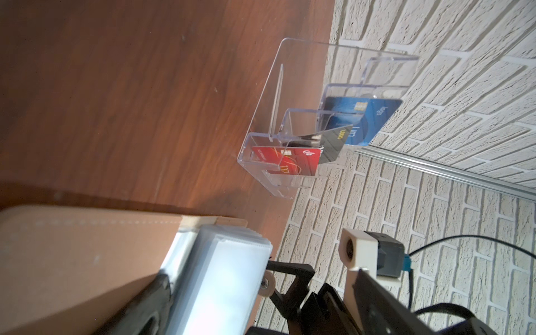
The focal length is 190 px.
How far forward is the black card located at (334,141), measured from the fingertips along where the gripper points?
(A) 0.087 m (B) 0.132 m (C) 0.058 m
(A)
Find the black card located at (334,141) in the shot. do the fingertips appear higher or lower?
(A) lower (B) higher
(A)
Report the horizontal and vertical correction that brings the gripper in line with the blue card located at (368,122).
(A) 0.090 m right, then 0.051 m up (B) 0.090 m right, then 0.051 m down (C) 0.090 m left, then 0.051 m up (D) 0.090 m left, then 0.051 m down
(A)
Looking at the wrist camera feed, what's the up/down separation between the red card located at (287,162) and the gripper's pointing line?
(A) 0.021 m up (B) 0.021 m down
(A)
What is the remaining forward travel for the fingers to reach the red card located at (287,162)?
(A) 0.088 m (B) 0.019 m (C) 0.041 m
(A)
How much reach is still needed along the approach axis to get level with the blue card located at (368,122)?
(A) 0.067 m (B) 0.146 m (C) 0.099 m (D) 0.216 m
(C)
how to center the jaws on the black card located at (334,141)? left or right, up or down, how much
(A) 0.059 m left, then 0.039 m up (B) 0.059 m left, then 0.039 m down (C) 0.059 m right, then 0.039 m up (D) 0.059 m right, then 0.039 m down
(C)
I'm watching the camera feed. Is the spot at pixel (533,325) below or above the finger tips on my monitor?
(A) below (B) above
(A)
